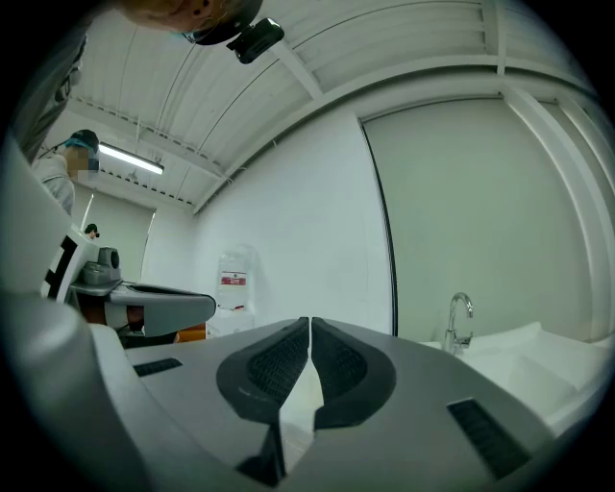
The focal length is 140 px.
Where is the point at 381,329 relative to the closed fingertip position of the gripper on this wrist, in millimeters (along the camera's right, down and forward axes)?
(336, 323, 453)

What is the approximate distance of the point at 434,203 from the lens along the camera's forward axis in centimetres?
69.2

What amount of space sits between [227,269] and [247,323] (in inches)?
18.11

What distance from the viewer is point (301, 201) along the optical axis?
3.546 feet

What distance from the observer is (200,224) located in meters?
2.989

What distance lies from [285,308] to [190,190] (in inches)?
140.29

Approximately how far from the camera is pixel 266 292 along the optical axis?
105.9cm

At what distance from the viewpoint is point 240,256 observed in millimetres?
1160

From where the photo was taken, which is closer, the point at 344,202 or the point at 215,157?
the point at 344,202

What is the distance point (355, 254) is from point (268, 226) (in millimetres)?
813

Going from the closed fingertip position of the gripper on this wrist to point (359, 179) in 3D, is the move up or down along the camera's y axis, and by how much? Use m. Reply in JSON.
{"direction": "up", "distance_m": 0.468}

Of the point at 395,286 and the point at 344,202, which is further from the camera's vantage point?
the point at 344,202

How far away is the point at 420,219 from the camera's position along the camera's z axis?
2.385ft

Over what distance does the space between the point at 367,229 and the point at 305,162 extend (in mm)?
870

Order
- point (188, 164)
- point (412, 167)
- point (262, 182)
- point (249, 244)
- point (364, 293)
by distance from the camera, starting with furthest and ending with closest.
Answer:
point (188, 164) > point (262, 182) > point (249, 244) > point (412, 167) > point (364, 293)

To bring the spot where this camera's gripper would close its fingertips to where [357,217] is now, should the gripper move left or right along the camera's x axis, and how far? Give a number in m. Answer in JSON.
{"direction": "right", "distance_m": 0.282}

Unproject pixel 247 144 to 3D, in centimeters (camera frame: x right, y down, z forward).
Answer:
(-89.5, -147.7, 177.5)

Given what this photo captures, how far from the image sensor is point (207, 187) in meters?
2.662

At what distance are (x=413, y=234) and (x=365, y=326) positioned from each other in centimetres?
57.3

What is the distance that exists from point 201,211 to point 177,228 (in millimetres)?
753

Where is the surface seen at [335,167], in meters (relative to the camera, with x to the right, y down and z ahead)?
(0.197, -0.567, 0.971)

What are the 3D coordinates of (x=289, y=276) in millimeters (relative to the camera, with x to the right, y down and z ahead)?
(-128, 207, 961)

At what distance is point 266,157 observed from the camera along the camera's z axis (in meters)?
1.703

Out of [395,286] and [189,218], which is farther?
[189,218]

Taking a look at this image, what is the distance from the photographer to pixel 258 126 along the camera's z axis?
1512mm

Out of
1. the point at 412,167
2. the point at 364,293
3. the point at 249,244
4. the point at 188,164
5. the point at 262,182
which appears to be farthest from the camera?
the point at 188,164

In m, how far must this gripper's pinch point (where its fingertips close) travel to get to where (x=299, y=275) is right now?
0.822
